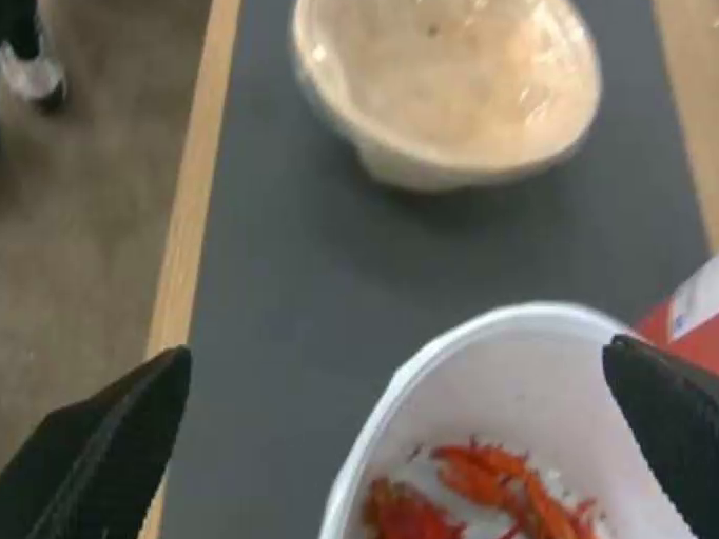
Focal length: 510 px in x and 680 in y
camera-nearest of the spot at (450, 453) and the spot at (154, 261): the spot at (450, 453)
depth reading for the spot at (123, 56): 1.226 metres
range to the spot at (108, 520): 0.084 metres
foreground pick, the spot at (568, 263) vs the spot at (622, 154): the spot at (568, 263)
the spot at (415, 322) camera depth: 0.321 metres
the spot at (622, 154) → the spot at (123, 56) length: 1.154 metres
